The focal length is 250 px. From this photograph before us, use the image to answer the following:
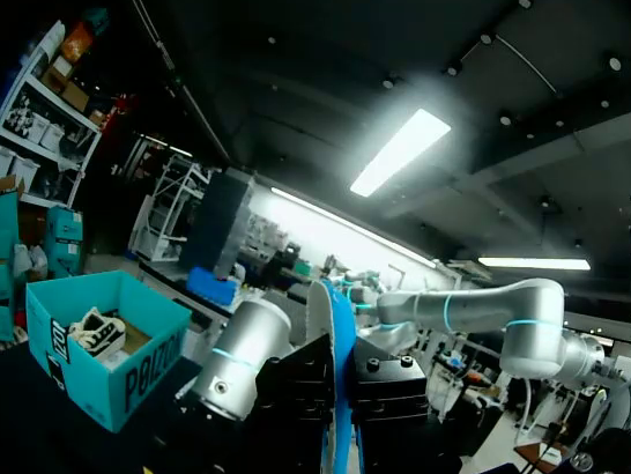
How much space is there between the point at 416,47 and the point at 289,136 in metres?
2.407

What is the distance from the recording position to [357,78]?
78.07 inches

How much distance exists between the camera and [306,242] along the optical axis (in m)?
4.575

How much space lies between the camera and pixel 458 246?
4.455 metres

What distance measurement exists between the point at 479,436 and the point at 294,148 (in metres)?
4.337

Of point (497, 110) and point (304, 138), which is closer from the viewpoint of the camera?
point (497, 110)

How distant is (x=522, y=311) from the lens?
0.294 m

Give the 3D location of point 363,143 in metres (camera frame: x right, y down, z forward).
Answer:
(0.592, -1.200, 2.933)

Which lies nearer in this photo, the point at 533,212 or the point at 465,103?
the point at 465,103

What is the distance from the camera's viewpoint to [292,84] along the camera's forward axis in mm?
2411

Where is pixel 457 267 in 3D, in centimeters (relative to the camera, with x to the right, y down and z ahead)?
(294.6, 61.7, 446.6)

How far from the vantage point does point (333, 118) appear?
2725 mm

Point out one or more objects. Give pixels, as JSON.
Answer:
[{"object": "shoebox", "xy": [114, 371]}, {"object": "insole", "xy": [339, 430]}]

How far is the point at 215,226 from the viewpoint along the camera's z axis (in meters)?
1.690

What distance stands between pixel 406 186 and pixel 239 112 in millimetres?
2767

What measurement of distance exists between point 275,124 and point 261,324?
352.2 centimetres

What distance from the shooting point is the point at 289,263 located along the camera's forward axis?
417.6 cm

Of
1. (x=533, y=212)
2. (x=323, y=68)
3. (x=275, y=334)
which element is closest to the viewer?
(x=275, y=334)
